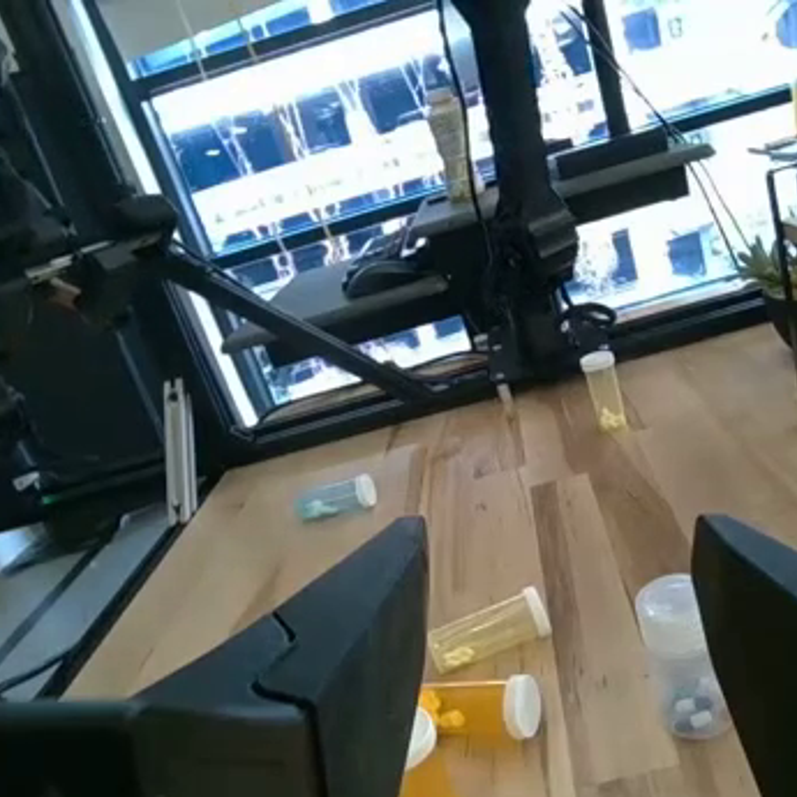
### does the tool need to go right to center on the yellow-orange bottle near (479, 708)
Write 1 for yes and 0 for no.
0

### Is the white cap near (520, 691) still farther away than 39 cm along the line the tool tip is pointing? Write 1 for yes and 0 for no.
0

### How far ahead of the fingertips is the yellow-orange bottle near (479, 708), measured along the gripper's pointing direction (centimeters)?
Around 17.3 cm

